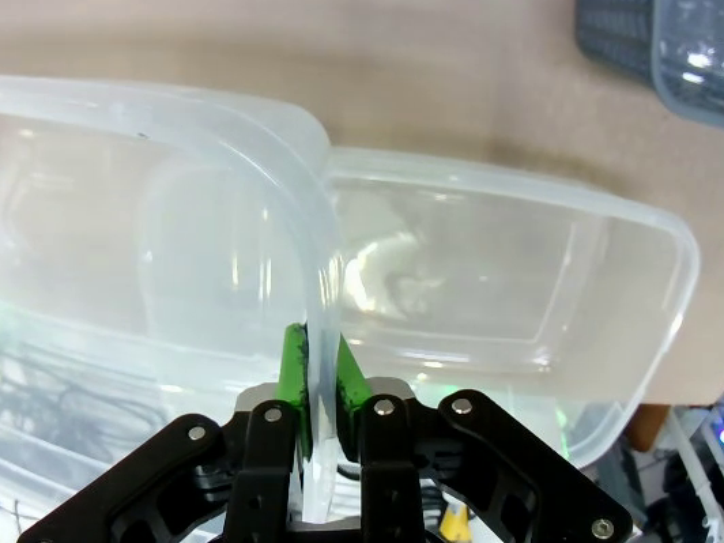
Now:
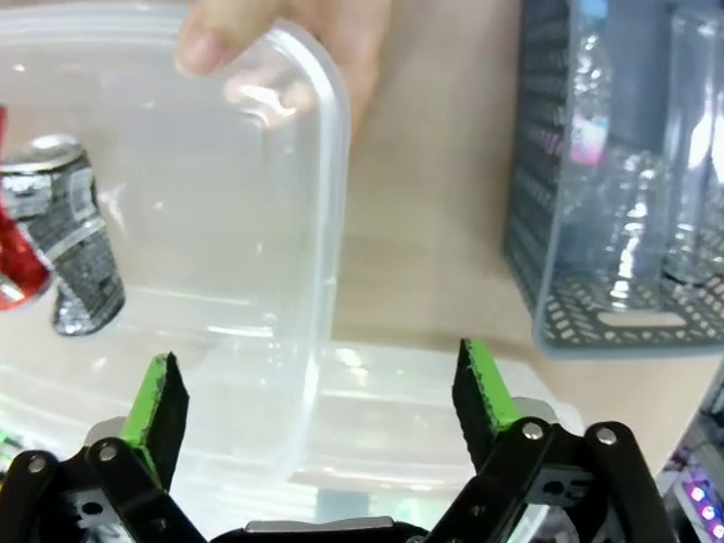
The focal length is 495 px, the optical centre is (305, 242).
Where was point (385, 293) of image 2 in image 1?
[434, 83]
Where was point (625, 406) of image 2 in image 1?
[713, 268]
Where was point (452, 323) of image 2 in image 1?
[520, 128]
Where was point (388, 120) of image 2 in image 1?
out of view
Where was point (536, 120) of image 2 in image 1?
out of view
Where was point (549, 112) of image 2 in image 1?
out of view
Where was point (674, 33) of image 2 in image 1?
out of view
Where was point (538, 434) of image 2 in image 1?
on the gripper
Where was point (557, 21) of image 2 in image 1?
out of view
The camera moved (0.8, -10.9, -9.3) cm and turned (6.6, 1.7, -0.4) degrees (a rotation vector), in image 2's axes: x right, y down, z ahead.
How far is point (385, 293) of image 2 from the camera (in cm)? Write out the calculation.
In image 1: (434, 83)
Lens distortion: too large to triangulate
Depth by eye ≈ 40.6 cm
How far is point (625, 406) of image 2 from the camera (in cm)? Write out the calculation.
In image 1: (713, 268)
Lens distortion: too large to triangulate
Depth by eye ≈ 42.0 cm
